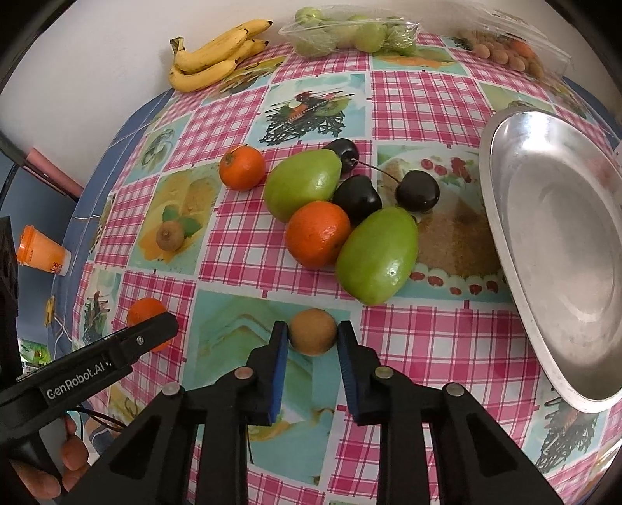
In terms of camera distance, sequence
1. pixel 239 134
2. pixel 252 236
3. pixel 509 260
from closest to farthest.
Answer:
pixel 509 260
pixel 252 236
pixel 239 134

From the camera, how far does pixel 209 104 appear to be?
26.0cm

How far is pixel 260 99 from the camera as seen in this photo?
0.224m

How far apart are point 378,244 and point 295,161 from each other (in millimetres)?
71

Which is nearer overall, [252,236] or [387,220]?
[387,220]

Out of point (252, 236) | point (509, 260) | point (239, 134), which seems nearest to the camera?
point (509, 260)

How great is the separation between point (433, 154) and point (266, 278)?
148 millimetres

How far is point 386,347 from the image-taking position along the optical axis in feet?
0.387

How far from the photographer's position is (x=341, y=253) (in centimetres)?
11.3

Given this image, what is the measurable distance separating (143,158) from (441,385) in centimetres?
44.2

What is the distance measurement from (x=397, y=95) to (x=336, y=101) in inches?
2.35

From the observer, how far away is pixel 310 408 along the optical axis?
0.117 metres

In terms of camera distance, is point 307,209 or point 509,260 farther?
point 307,209

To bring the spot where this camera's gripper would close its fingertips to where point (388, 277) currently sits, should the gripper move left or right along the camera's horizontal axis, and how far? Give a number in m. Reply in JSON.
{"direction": "right", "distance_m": 0.034}

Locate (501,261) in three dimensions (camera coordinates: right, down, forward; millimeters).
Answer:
(88, -3, 84)

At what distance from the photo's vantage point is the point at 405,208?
131 mm

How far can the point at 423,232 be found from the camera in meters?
0.132

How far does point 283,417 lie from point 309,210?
117 mm

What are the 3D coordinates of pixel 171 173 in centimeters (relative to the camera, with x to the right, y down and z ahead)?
(-16.0, -10.9, 22.7)

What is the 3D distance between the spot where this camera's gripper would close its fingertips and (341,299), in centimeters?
2.5

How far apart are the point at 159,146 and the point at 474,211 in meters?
0.389

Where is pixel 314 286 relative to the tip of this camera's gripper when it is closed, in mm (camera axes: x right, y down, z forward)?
(2, -25, 12)

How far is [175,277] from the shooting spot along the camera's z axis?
0.578 feet

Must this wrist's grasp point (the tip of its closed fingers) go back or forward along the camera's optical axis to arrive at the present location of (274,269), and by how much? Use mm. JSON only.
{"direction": "forward", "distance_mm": 22}

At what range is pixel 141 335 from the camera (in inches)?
4.32

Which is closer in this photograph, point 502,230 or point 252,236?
point 502,230

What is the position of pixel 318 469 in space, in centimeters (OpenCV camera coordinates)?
(0.5, 11.8, 10.2)
